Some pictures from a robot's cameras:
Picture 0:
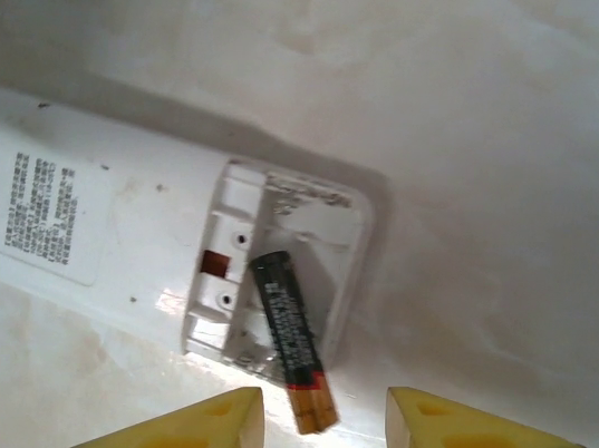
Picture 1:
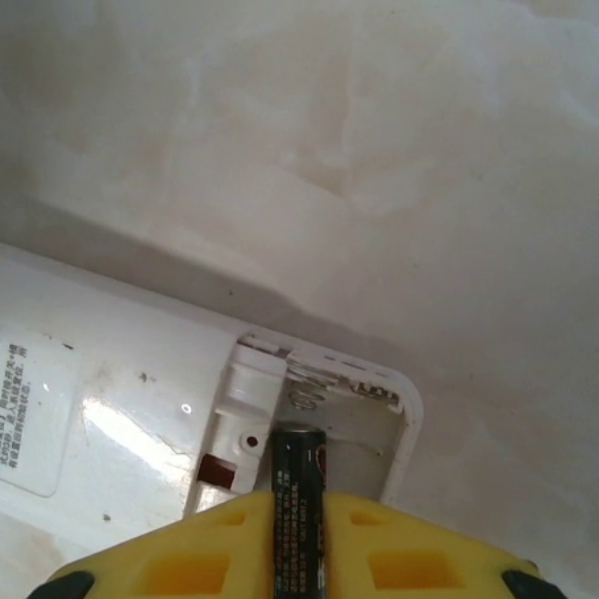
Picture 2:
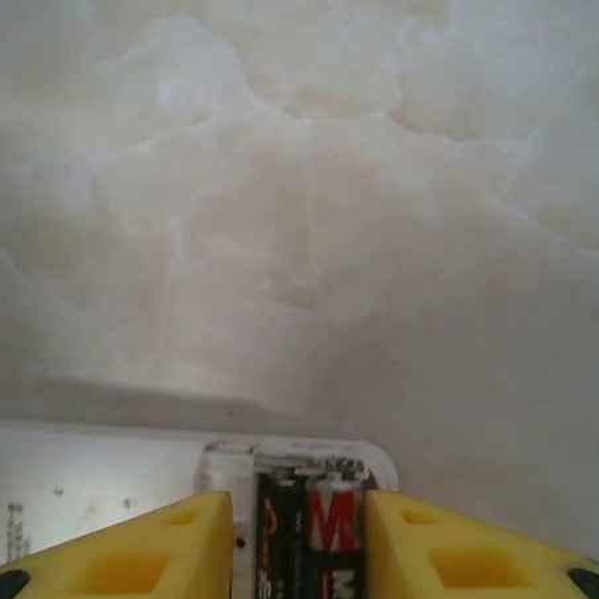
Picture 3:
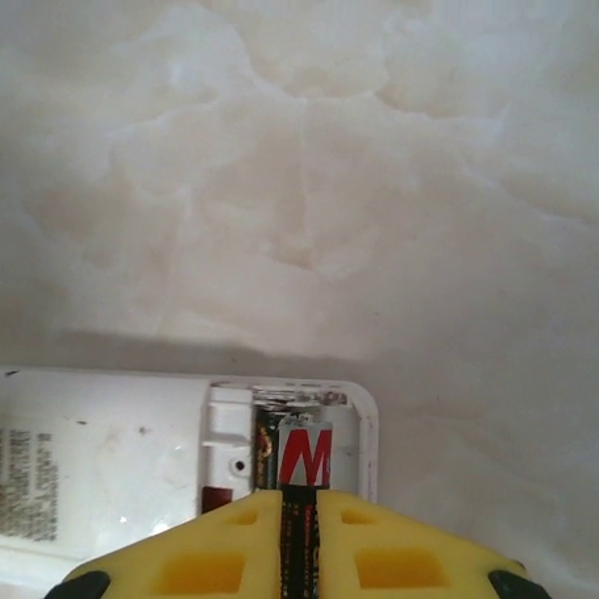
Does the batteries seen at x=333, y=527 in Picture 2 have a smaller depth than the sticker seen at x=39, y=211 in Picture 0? yes
